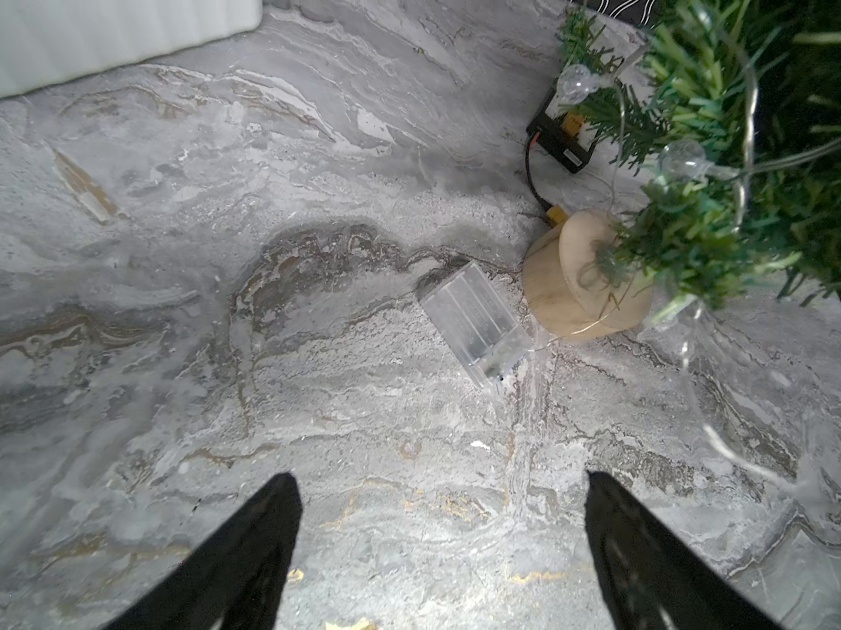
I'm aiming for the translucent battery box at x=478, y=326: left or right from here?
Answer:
Right
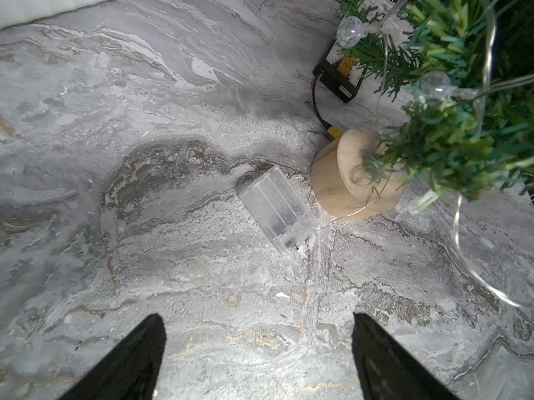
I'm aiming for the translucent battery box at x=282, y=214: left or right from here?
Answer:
Right
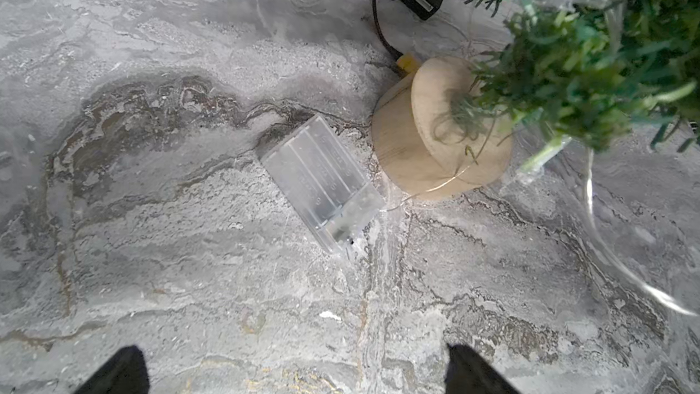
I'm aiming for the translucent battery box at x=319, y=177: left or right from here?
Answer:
Right
